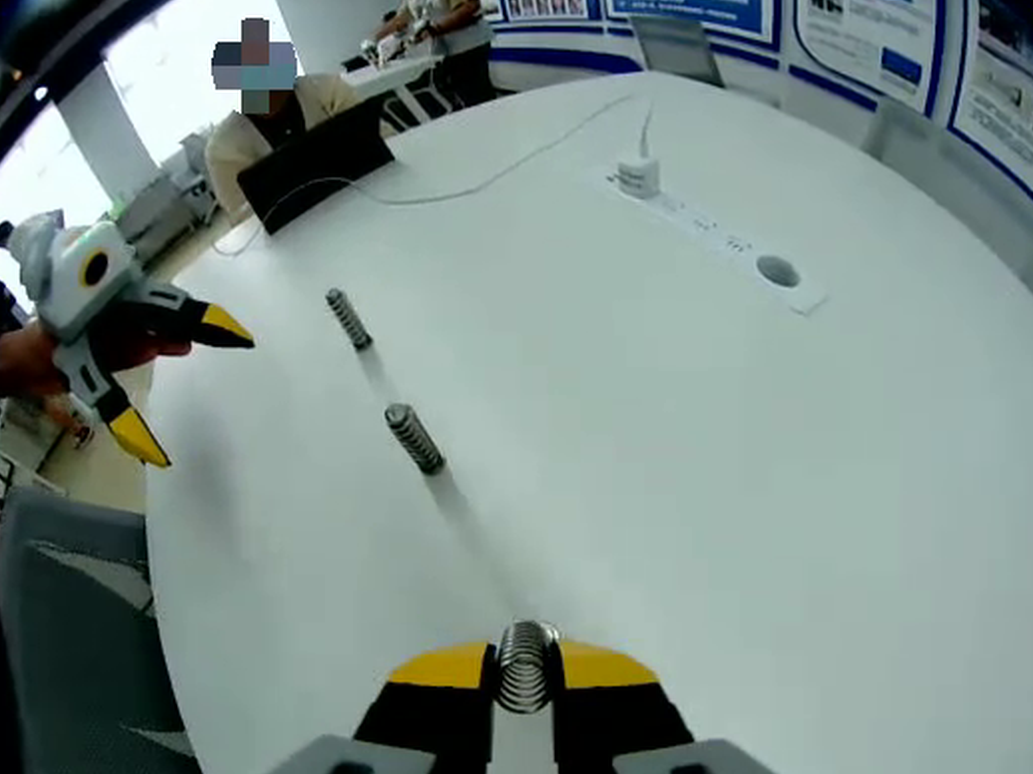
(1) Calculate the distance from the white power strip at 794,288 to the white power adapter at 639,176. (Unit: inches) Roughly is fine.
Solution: 7 inches
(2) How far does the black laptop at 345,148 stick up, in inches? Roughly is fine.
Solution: 4 inches
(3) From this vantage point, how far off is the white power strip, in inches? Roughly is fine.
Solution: 11 inches
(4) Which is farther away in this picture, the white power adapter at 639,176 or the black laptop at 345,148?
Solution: the black laptop
